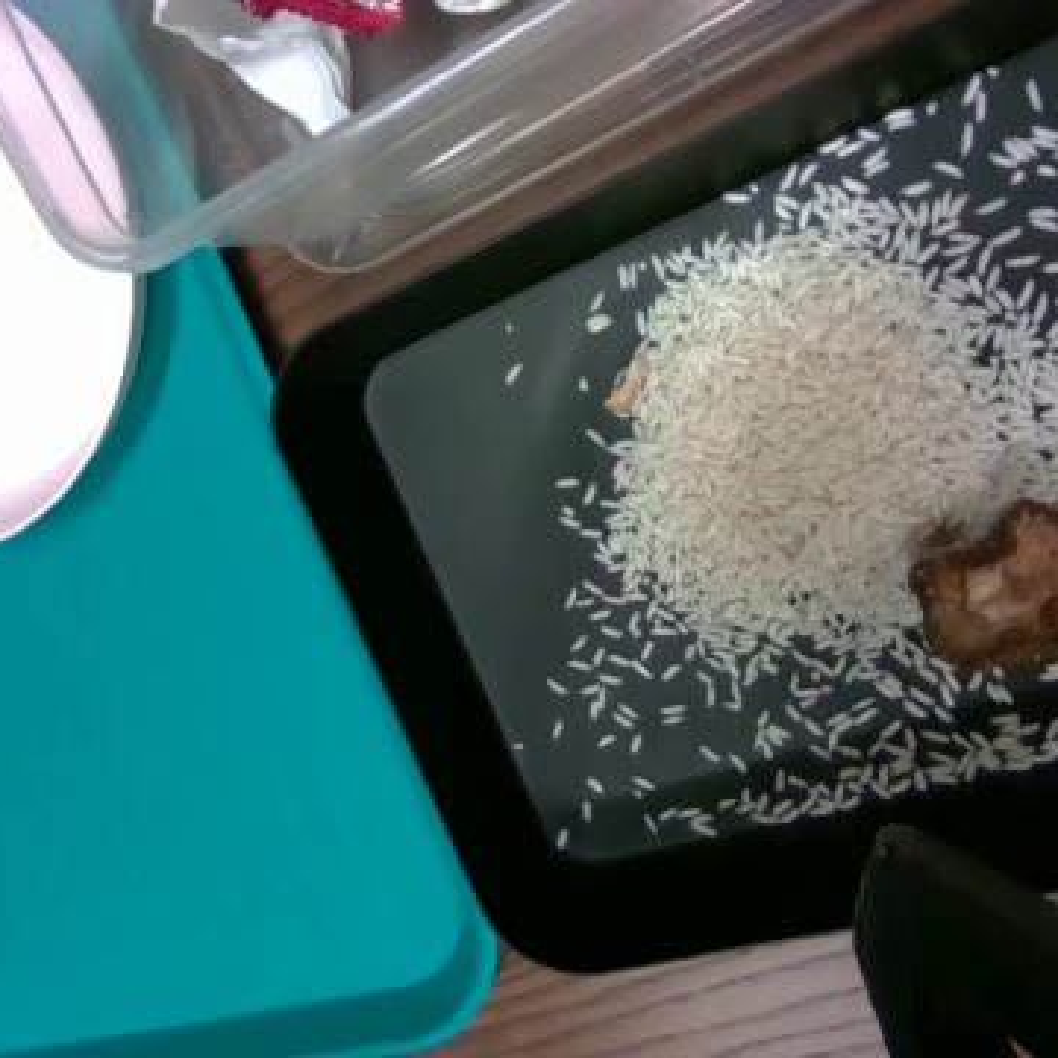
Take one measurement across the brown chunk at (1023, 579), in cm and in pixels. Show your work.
True span ≈ 3.4 cm
Endpoints: (1004, 519), (1049, 655)
Apparent span = √((1049 − 1004)² + (655 − 519)²) = 143 px
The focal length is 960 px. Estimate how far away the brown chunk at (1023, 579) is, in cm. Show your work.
Depth = focal length × true span / apparent span = 960 × 3.4 / 143 = 22.8 cm
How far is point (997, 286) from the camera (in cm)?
22.5
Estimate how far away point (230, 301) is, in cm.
28.3
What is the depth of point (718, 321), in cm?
24.7
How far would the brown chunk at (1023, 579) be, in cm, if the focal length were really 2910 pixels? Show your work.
Depth = focal length × true span / apparent span = 2910 × 3.4 / 143 = 69.2 cm
